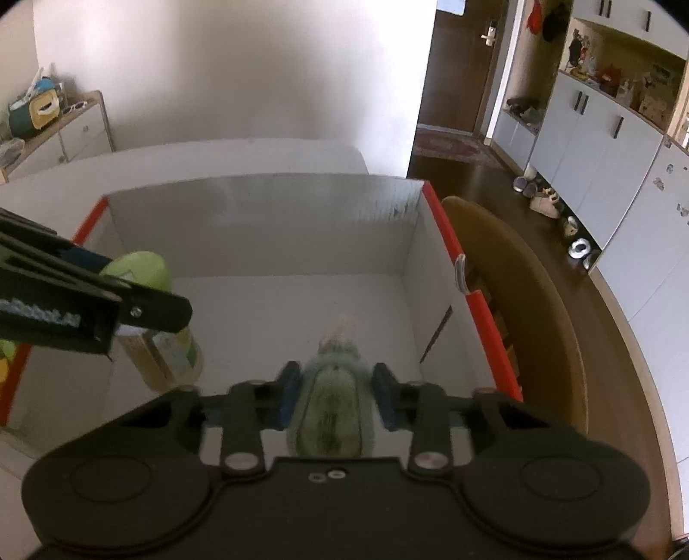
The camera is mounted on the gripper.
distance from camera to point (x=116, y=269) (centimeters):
12.9
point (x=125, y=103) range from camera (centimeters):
89.8
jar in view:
Yes.
